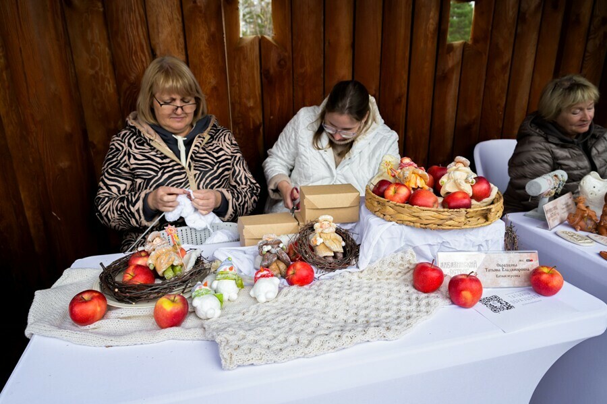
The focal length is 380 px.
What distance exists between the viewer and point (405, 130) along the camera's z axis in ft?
8.41

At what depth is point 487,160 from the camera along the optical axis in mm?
2461

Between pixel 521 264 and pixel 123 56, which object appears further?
pixel 123 56

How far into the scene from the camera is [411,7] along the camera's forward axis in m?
2.27

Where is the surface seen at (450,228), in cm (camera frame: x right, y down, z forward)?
(43, 8, 112)

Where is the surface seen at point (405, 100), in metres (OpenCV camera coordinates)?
(0.67, -0.66, 2.48)

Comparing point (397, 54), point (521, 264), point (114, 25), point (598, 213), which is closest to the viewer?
point (521, 264)

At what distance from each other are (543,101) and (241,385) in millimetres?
2110

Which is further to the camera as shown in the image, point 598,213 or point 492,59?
point 492,59

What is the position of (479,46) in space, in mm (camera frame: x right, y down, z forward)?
(1154, -1019, 2496)

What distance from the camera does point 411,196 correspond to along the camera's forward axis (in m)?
1.18

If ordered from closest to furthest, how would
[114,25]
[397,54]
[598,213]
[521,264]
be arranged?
[521,264] → [598,213] → [114,25] → [397,54]

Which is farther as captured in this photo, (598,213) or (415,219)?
(598,213)

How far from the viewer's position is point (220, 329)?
2.93 ft

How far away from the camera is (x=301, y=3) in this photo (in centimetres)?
210

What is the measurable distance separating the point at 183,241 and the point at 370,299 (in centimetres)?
89

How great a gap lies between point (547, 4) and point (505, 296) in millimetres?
2390

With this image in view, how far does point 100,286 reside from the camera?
41.5 inches

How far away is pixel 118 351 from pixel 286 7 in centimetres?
190

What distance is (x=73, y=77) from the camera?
1884mm

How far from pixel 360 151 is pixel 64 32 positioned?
5.07 feet

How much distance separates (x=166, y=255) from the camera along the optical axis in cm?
107

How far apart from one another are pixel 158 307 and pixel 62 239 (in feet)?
4.50
